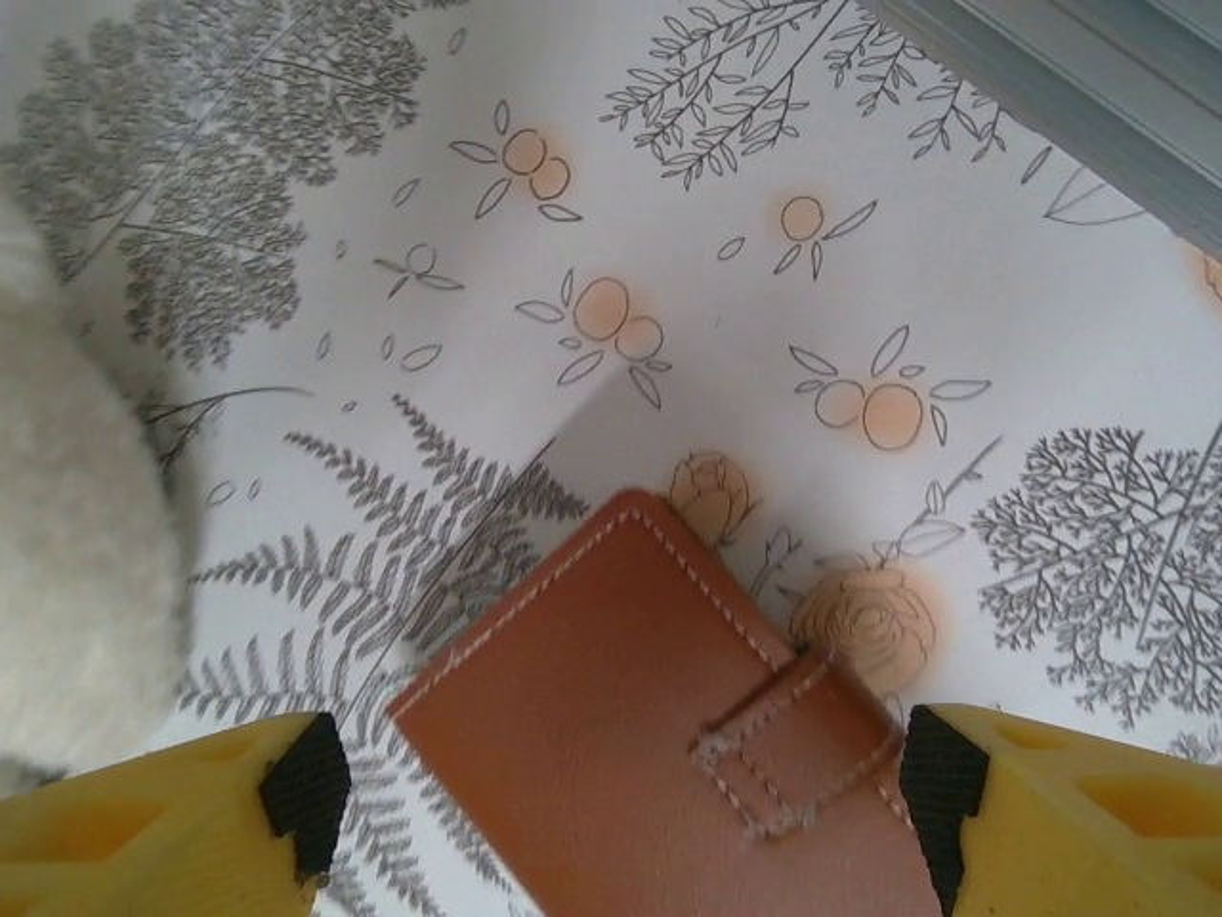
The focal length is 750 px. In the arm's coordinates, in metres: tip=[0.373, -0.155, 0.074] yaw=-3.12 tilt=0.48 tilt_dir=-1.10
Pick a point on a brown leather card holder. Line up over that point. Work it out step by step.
Brown leather card holder: pixel (652, 734)
Spot straight below the gripper: (669, 660)
Error right in the image ≈ -0.003 m
Error up in the image ≈ -0.013 m
Image right, in the arm's axes = (cos(yaw), sin(yaw)) = (cos(-3.12), sin(-3.12)) = (-1.000, -0.022)
Image up, in the arm's axes = (-sin(yaw), cos(yaw)) = (0.022, -1.000)
Move = error right · image right + error up · image up = -0.003 · (-1.000, -0.022) + (-0.013) · (0.022, -1.000) = (0.003, 0.013) m
Target = tip + move = (0.373, -0.155) + (0.003, 0.013) = (0.376, -0.142) m
Distance to move = √(0.003² + 0.013²) = 0.013 m
Lined up to begin with (within 0.02 m)? 0.013 < 0.02, so yes
